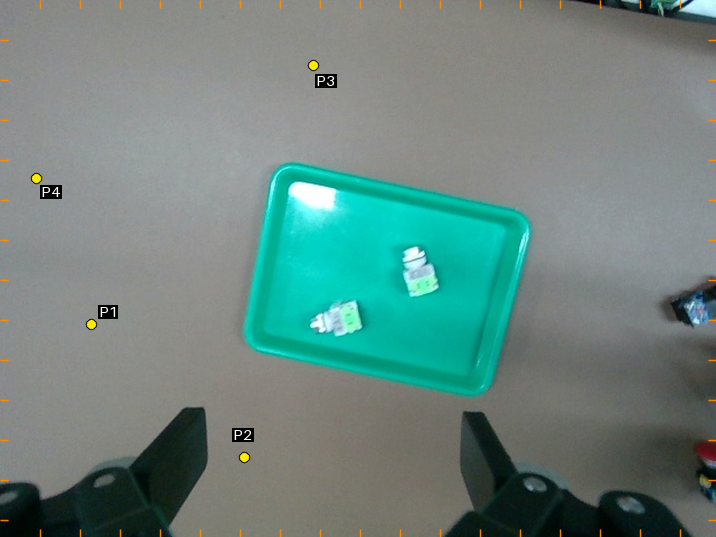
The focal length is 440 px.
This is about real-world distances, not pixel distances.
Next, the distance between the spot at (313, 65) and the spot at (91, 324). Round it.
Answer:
0.47 m
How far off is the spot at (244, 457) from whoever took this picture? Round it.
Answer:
0.63 m
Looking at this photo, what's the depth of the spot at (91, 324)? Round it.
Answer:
0.60 m
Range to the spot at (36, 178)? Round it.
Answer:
0.58 m
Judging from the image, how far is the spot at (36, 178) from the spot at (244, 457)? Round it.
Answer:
0.48 m
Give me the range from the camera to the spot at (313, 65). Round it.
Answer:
0.55 m
